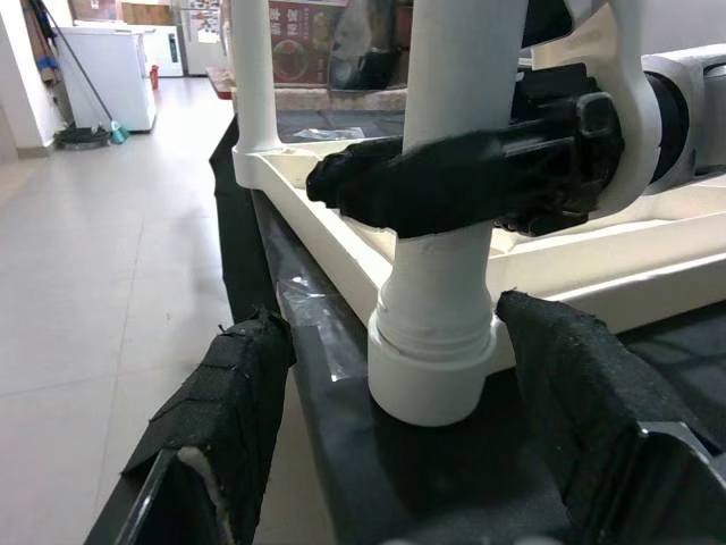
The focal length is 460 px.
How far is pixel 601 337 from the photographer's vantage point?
0.246 feet

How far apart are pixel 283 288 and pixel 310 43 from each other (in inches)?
36.62

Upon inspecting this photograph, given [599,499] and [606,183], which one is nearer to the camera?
[599,499]

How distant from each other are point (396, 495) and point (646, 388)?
0.12m

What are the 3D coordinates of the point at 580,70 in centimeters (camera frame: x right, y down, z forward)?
(7.4, -6.9, 15.8)

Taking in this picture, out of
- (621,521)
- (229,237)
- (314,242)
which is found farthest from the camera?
(229,237)

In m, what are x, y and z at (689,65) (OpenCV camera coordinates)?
(0.122, -0.077, 0.173)

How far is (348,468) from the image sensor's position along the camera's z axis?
6.70 inches

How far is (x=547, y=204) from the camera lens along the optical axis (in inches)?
6.33

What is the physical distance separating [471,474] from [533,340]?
10.0cm

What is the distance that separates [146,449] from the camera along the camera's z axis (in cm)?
6.2

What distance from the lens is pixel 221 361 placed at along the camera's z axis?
78 millimetres

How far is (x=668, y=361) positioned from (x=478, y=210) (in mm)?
157

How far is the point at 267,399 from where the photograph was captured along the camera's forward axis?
0.09 m

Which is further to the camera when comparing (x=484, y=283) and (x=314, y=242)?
(x=314, y=242)

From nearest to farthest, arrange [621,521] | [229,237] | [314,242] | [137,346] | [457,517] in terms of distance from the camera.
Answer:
[621,521]
[457,517]
[314,242]
[229,237]
[137,346]

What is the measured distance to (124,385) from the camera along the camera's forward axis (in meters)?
1.11

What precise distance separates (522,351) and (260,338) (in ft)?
0.17

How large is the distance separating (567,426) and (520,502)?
0.10 m

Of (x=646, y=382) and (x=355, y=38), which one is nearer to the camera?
(x=646, y=382)

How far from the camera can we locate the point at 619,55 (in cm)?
14.8

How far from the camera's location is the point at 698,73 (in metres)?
0.17

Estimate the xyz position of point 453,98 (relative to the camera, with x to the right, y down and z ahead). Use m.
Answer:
(0.026, -0.051, 0.136)
